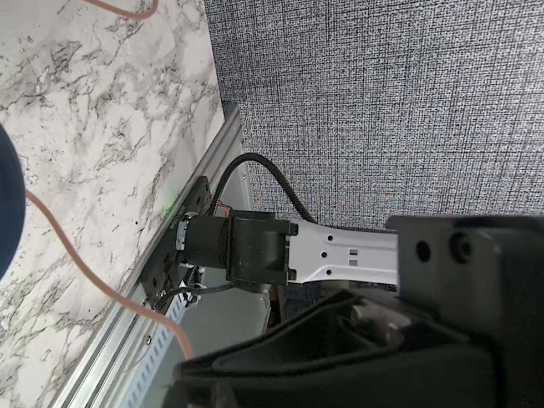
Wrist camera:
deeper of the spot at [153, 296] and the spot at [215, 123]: The spot at [215, 123].
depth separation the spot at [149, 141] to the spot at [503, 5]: 0.175 m.
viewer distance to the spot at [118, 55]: 0.333 m.
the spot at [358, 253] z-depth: 0.410 m.
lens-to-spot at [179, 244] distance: 0.457 m.
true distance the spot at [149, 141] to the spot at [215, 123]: 0.213 m.
